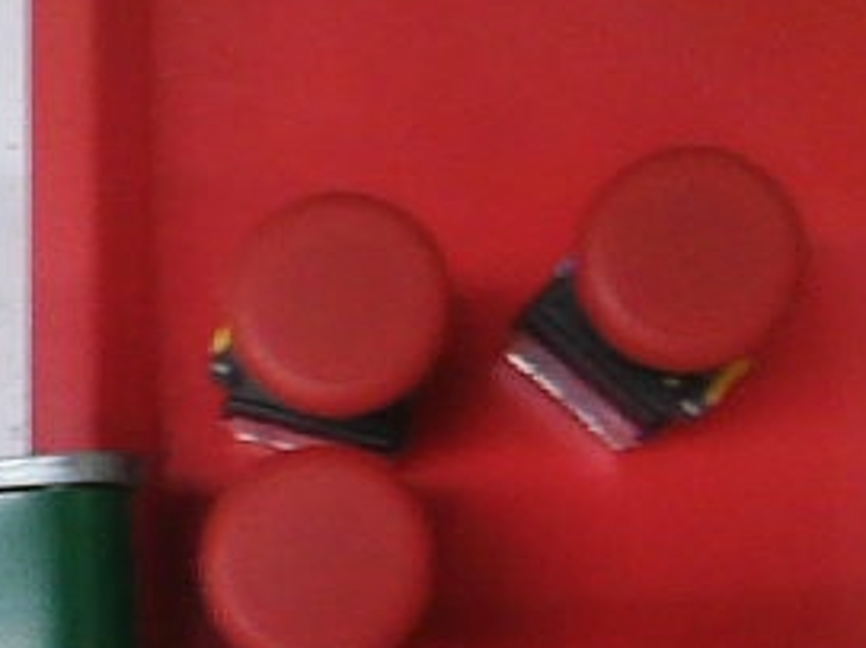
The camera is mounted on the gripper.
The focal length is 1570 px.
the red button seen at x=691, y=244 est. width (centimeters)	3.5
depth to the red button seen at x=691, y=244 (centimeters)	25.8
